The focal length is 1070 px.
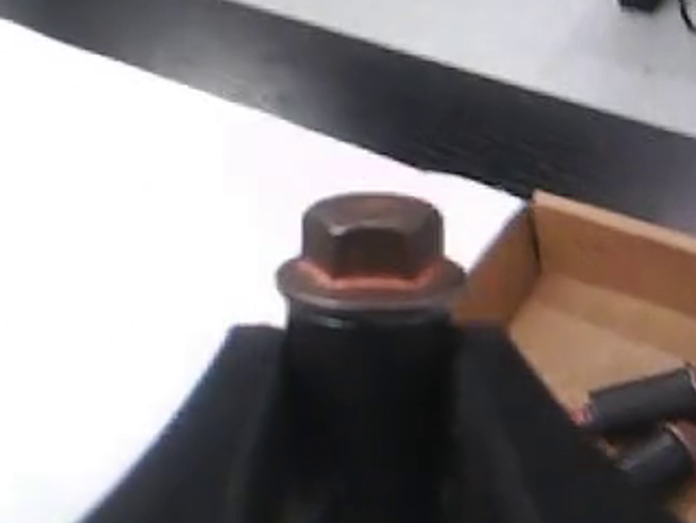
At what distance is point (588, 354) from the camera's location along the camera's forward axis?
40.1 cm

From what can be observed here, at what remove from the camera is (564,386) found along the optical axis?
396 millimetres

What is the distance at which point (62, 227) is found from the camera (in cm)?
52.6

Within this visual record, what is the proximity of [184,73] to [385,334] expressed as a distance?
0.49m

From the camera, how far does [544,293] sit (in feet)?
1.37

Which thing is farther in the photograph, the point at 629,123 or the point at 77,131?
the point at 77,131

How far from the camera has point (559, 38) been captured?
5.186 feet

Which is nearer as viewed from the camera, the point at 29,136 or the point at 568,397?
the point at 568,397

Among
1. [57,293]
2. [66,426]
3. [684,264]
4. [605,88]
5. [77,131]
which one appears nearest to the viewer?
[684,264]

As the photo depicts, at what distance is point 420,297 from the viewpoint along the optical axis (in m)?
0.11

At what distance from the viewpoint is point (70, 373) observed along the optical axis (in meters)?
0.47

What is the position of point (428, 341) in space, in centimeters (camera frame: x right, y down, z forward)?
(0.8, 0.8, 10.8)

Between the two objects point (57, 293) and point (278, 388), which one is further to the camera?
point (57, 293)

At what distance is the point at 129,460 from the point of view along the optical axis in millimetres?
435

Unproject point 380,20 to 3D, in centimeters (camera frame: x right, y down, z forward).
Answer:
(5.4, -39.7, 173.2)

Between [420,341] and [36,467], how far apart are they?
0.37 m

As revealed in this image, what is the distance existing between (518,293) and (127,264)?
188mm

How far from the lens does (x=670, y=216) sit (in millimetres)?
430

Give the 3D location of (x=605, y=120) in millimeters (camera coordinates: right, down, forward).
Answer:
(114, -62, 469)

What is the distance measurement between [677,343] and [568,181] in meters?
0.09

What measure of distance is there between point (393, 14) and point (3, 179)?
4.099ft

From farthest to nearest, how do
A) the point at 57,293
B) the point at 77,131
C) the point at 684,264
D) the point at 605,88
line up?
the point at 605,88 > the point at 77,131 > the point at 57,293 > the point at 684,264

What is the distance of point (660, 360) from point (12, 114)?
0.38 metres
